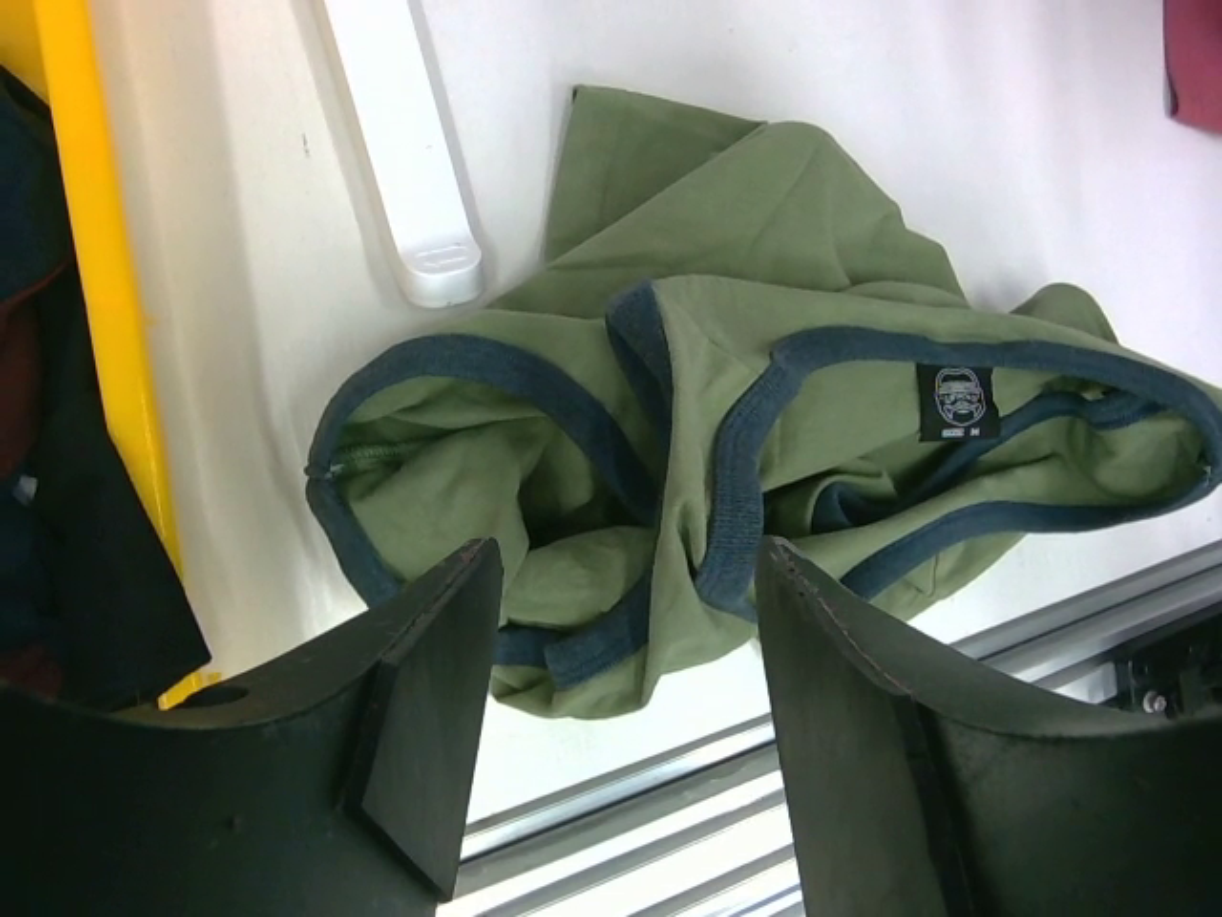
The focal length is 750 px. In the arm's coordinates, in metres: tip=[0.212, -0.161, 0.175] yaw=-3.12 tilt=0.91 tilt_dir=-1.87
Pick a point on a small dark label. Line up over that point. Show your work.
Small dark label: at (957, 392)
Where the gripper would land: (502, 509)
Offset right in the picture ≈ 0.192 m
Offset up in the picture ≈ 0.043 m
Picture right, in the arm's axes = (cos(yaw), sin(yaw)) = (cos(-3.12), sin(-3.12)) = (-1.000, -0.022)
Picture up, in the arm's axes = (-sin(yaw), cos(yaw)) = (0.022, -1.000)
Move = offset right · picture right + offset up · picture up = 0.192 · (-1.000, -0.022) + 0.043 · (0.022, -1.000) = (-0.191, -0.047) m
Target = tip + move = (0.212, -0.161) + (-0.191, -0.047) = (0.021, -0.208) m
Distance to move = √((-0.191)² + (-0.047)²) = 0.197 m
Already lined up (within 0.02 m)? 0.197 ≥ 0.02, so no
